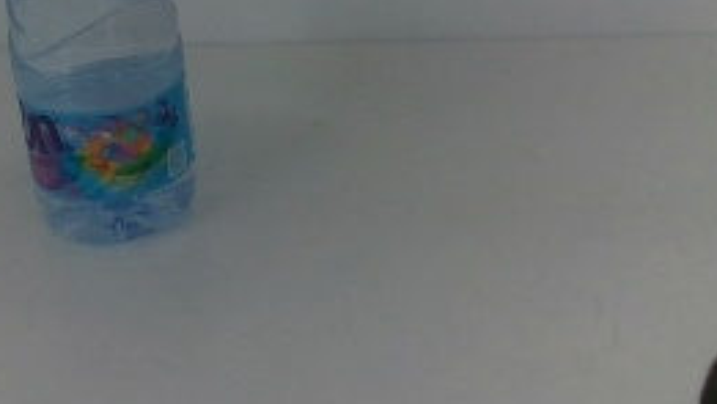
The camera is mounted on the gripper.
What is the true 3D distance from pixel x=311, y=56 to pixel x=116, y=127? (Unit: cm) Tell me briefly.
Pixel x=311, y=56 and pixel x=116, y=127 are 20.5 cm apart.
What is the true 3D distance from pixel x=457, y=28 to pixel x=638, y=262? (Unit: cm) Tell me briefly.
Pixel x=457, y=28 and pixel x=638, y=262 are 21.9 cm apart.
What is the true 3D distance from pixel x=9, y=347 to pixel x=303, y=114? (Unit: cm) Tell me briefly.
Pixel x=9, y=347 and pixel x=303, y=114 are 20.5 cm apart.
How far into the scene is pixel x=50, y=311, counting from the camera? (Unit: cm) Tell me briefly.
In camera coordinates, pixel x=50, y=311 has a depth of 44.3 cm.
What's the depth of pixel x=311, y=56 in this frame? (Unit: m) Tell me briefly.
From the viewpoint of this photo, pixel x=311, y=56 is 0.640 m away.
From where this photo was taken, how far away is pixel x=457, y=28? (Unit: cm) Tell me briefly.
The depth of pixel x=457, y=28 is 65.1 cm.
